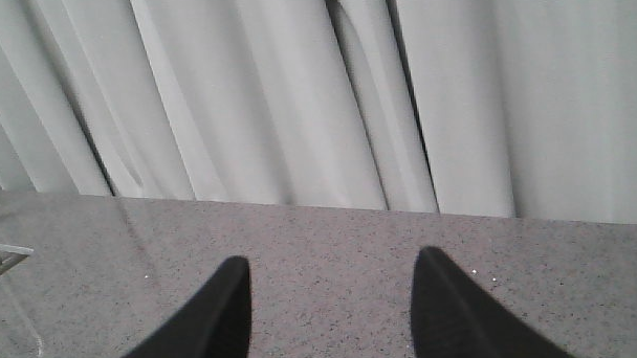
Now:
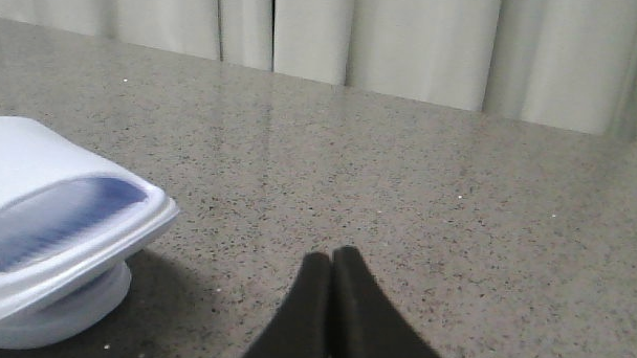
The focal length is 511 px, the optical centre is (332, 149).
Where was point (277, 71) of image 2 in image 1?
[443, 212]
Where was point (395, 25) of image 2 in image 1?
[556, 150]
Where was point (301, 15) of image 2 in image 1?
[455, 161]
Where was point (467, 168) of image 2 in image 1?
out of view
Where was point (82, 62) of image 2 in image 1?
[275, 243]
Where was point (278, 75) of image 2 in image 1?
[446, 218]
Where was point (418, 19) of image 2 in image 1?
[581, 143]
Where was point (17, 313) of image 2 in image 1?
out of view
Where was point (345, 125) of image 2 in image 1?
[532, 281]
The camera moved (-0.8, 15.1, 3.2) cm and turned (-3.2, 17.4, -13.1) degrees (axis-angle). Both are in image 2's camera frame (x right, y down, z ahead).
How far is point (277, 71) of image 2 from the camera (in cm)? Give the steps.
Same point in image 1: (443, 212)
Lens distortion: small
Corrected for the turn = (443, 212) rotated by (3.2, -17.4, 13.1) degrees = (274, 188)
Disparity in y = 188 − 71 = 117 px
Pixels from centre = 188 − 149 = 39 px
Depth = (focal length × move down − pixels from centre × move ahead) ÷ disparity = (511 × 15.1 − 39 × 3.2) ÷ 117 = (7716.1 − 124.8) ÷ 117 = 7591.3 ÷ 117 = 64.9 cm
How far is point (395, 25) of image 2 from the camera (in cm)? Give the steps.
Same point in image 1: (556, 150)
Lens distortion: small
Corrected for the turn = (556, 150) rotated by (3.2, -17.4, 13.1) degrees = (387, 152)
Disparity in y = 152 − 25 = 127 px
Pixels from centre = 152 − 149 = 3 px
Depth = (focal length × move down − pixels from centre × move ahead) ÷ disparity = (511 × 15.1 − 3 × 3.2) ÷ 127 = (7716.1 − 9.6) ÷ 127 = 7706.5 ÷ 127 = 60.7 cm
